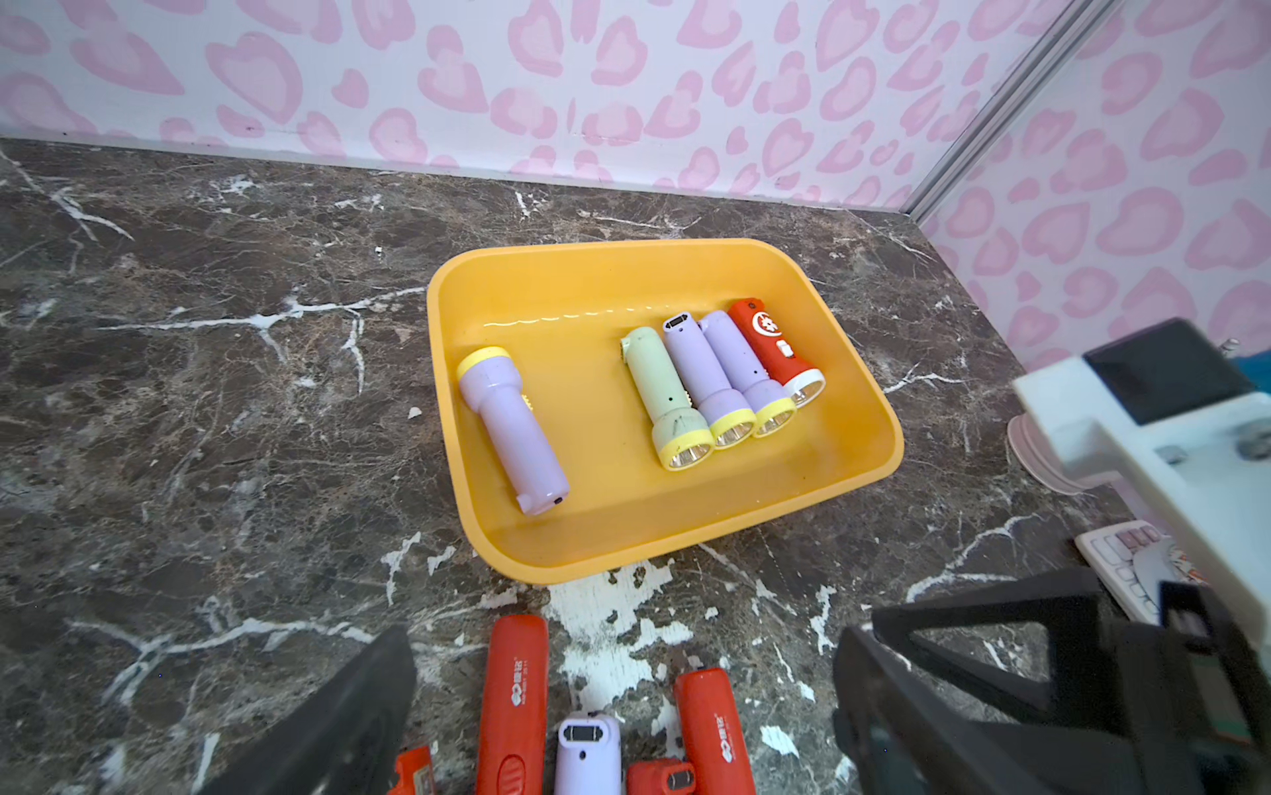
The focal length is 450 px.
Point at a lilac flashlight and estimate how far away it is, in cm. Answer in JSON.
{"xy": [492, 385], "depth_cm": 33.2}
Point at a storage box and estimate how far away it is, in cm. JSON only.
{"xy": [553, 302], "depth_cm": 41.2}
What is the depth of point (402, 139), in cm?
50.0
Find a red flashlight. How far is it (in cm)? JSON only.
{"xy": [788, 368], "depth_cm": 41.4}
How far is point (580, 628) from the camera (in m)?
0.302
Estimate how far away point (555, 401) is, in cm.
38.1
